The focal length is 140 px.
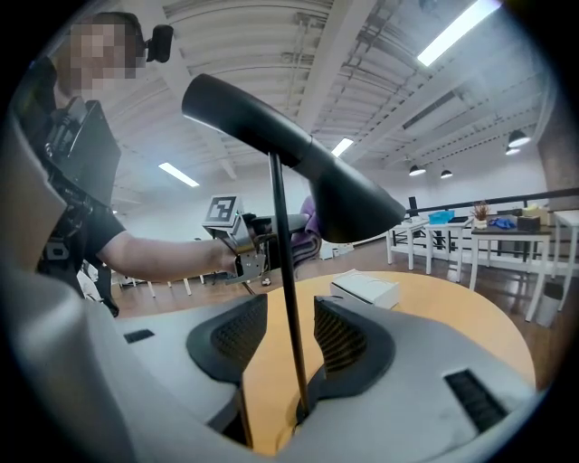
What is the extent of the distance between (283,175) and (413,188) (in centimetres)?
519.1

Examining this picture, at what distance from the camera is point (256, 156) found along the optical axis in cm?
302.0

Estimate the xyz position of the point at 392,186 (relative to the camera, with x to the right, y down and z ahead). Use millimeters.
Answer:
(3539, -1433, 4019)

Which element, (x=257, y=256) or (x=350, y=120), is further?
(x=350, y=120)

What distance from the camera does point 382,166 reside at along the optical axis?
3.956 m

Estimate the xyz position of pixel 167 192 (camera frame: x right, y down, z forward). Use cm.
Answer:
(-348.1, -100.0, 298.5)

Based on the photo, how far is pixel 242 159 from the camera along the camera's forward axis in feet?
9.851

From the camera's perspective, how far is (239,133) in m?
0.100

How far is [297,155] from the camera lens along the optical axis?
0.123 metres

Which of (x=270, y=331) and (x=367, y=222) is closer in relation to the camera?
(x=367, y=222)

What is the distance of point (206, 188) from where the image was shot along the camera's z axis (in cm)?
321.5

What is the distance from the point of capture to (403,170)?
161.92 inches

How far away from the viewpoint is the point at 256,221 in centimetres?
22.2

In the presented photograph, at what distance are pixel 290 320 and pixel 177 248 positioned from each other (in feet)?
0.693

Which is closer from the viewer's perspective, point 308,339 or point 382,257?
point 308,339

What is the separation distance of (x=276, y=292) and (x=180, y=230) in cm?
379.2

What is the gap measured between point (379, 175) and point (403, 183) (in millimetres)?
1237

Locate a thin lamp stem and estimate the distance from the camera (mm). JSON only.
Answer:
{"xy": [290, 300], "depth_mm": 117}
